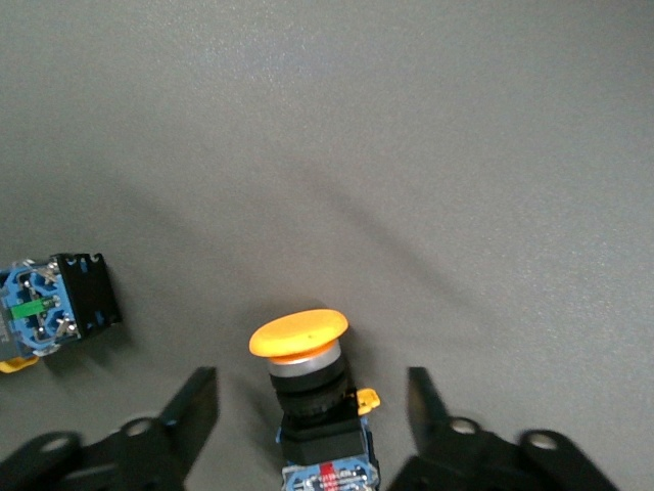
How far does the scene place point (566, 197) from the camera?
0.17 meters

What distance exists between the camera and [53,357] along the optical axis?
17.6 centimetres

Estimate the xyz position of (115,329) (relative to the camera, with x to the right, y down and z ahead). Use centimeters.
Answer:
(-9.6, 3.7, 17.5)

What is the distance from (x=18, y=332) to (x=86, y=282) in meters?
0.03

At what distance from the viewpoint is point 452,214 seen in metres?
0.17

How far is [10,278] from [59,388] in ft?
0.20

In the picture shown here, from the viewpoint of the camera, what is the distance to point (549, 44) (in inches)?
6.60

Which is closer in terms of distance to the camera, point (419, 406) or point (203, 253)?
point (419, 406)

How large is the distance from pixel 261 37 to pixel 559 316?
0.18 meters

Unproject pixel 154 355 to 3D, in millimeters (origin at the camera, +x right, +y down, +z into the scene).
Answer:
(-78, 48, 176)

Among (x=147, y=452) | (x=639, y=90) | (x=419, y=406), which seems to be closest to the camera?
(x=147, y=452)

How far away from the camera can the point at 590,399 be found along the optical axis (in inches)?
6.84

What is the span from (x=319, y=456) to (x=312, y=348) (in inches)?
1.65

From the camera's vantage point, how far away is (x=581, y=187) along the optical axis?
0.17 m

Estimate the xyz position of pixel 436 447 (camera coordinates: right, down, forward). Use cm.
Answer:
(2.7, 5.1, 9.9)

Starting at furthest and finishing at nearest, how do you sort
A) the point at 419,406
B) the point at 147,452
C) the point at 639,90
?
1. the point at 639,90
2. the point at 419,406
3. the point at 147,452

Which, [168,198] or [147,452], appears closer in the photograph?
[147,452]

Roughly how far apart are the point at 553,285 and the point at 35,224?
23.0 cm

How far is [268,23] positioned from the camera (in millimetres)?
169

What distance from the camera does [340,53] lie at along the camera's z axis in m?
0.17

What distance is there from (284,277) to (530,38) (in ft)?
0.48

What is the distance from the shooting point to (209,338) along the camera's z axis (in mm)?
175

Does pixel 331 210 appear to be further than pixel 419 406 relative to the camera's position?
Yes
